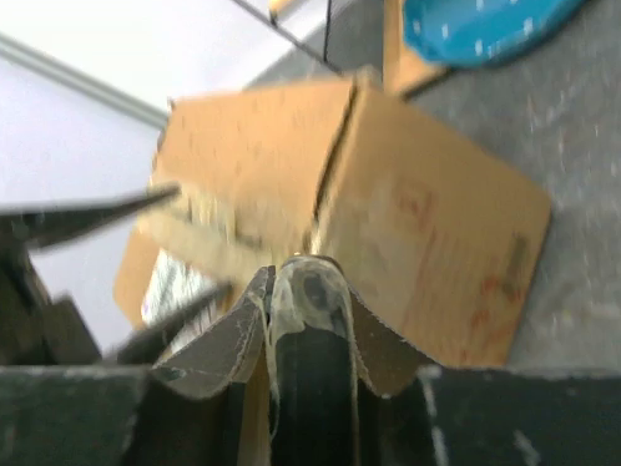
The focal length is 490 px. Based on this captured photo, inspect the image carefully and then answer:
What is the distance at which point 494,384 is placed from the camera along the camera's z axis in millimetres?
34

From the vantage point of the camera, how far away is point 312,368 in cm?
8.0

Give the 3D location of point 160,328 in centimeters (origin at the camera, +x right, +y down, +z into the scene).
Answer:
(-7.3, 4.6, 23.8)

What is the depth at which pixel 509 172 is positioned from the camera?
0.963ft

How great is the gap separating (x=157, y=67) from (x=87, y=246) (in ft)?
1.072

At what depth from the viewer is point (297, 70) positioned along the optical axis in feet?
2.279

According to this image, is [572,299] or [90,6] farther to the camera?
[90,6]

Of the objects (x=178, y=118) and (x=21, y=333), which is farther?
(x=178, y=118)

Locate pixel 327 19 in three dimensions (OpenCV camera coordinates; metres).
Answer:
(0.023, -0.290, 0.646)

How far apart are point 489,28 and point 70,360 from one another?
1.284ft

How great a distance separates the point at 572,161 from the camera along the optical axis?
0.339 m

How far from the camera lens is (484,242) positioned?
0.952 ft

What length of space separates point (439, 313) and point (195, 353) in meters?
0.215

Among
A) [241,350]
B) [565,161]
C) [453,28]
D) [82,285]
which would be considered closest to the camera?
[241,350]

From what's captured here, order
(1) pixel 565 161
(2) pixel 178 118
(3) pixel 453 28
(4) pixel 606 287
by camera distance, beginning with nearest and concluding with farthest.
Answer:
(4) pixel 606 287 < (1) pixel 565 161 < (2) pixel 178 118 < (3) pixel 453 28

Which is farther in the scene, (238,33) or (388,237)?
(238,33)

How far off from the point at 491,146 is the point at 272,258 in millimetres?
240

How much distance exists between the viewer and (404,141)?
23.9 centimetres

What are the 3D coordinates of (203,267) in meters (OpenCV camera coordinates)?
(-0.065, 0.021, 0.298)

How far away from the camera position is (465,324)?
0.960 feet

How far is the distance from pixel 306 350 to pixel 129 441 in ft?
0.171

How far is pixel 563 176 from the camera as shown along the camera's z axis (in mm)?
341

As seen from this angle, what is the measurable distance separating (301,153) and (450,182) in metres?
0.083
